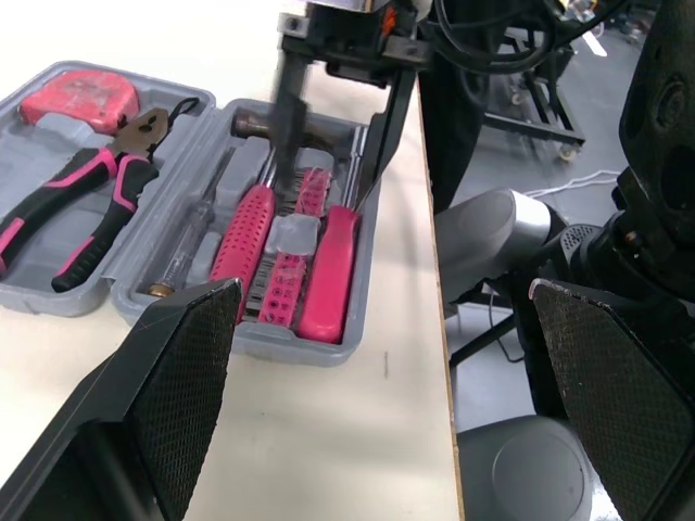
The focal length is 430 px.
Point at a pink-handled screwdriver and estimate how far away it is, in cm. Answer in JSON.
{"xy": [240, 254], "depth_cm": 22.4}
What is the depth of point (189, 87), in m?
0.314
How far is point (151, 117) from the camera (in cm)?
28.8
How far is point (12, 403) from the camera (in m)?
0.168
